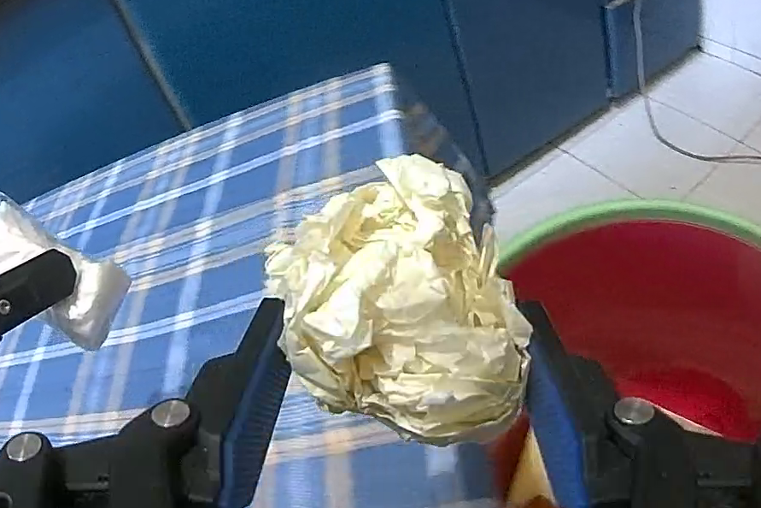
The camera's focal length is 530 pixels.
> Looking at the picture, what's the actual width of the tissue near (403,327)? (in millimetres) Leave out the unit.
45
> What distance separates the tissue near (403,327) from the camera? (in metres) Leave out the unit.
0.10
